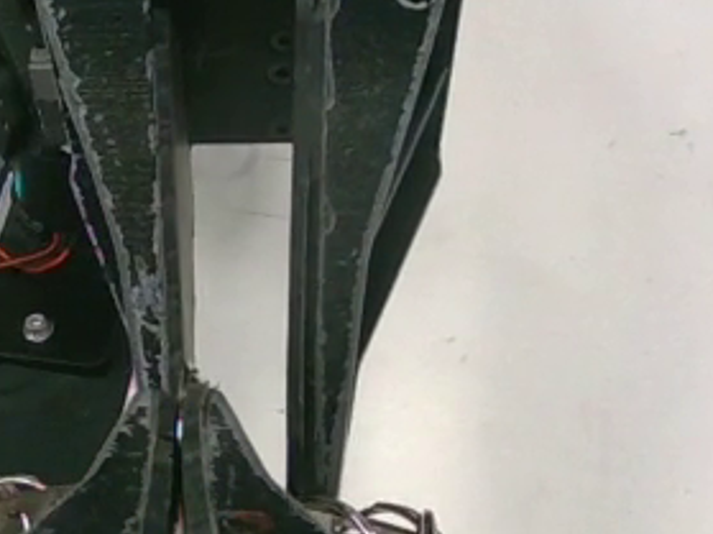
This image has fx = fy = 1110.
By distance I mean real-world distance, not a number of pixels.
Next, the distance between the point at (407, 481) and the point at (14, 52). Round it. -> 24 cm
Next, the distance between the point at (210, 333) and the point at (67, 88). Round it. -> 35 cm
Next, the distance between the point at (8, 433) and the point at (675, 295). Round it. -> 31 cm
